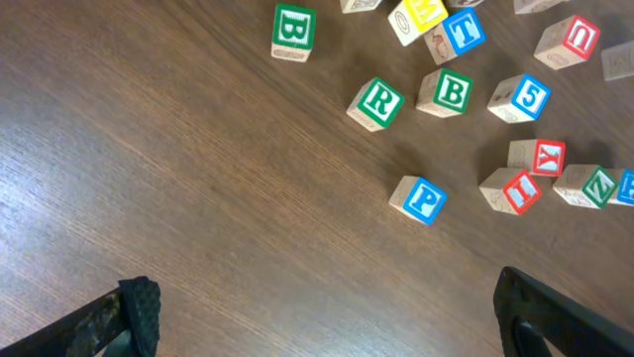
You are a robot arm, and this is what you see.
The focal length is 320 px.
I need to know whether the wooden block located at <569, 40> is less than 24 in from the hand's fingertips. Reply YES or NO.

YES.

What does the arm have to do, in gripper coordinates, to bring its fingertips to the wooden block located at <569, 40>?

8.6 in right; 2.3 in up; 9.1 in forward.

